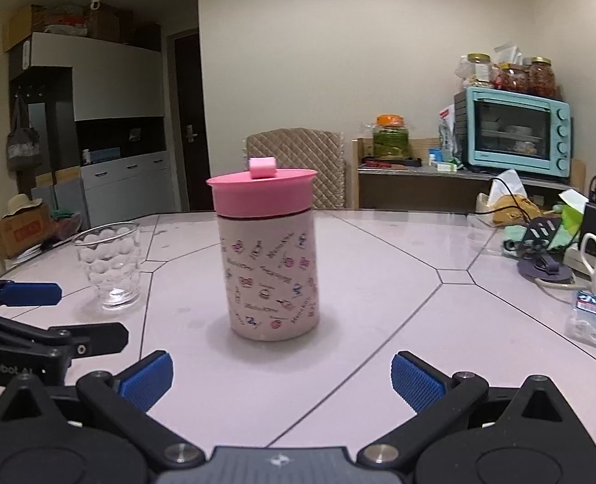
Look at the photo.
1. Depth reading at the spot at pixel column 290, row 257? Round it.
Around 0.3 m.
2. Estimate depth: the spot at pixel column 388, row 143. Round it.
Looks like 1.3 m.
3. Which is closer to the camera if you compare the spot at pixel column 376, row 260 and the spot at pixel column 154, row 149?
That's the spot at pixel column 376, row 260.
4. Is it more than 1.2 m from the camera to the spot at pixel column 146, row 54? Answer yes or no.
Yes.
